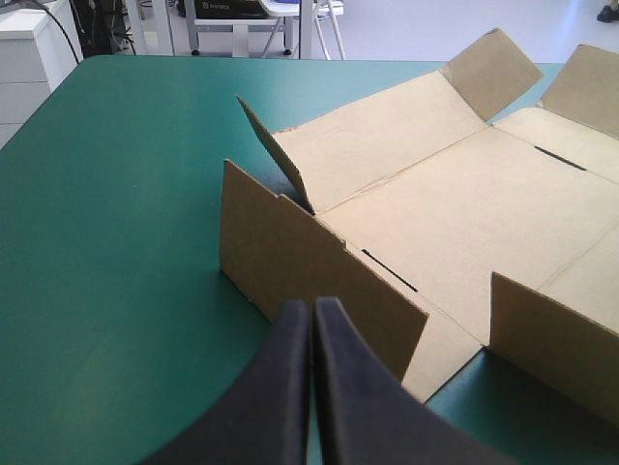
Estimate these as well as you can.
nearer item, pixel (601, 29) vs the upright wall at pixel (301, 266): The upright wall at pixel (301, 266).
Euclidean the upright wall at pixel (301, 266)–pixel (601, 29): 343.7 centimetres.
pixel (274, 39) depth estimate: 291.1 centimetres.
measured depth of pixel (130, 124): 57.3 centimetres.
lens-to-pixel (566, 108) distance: 59.2 centimetres.
